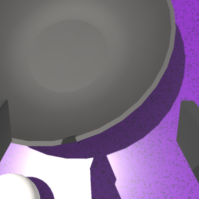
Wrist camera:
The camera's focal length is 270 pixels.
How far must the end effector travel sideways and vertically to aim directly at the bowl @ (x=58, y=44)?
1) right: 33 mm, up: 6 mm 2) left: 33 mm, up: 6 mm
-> 2) left: 33 mm, up: 6 mm
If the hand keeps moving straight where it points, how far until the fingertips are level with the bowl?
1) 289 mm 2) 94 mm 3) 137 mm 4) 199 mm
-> 3) 137 mm
